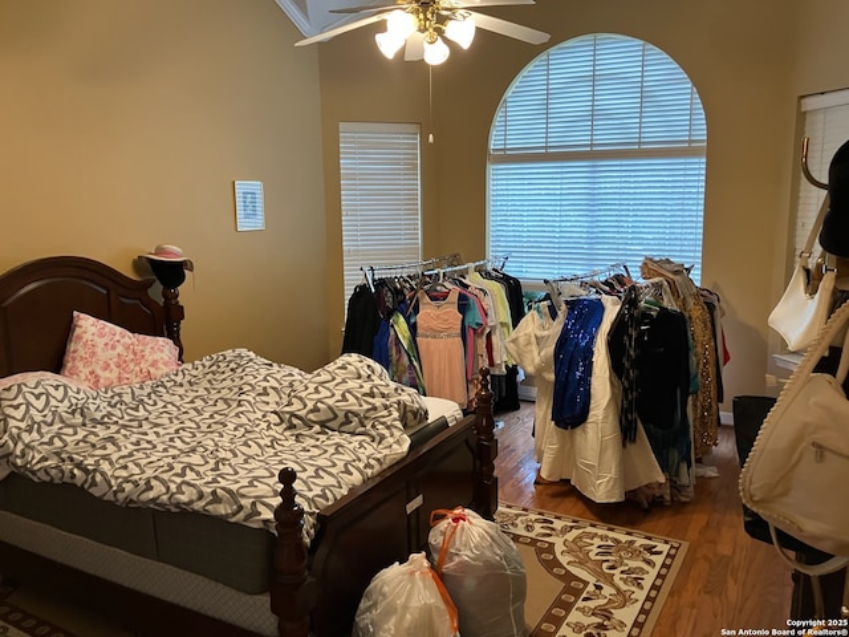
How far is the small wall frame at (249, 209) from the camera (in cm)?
451.2
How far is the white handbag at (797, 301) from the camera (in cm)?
141.2
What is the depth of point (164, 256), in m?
3.795
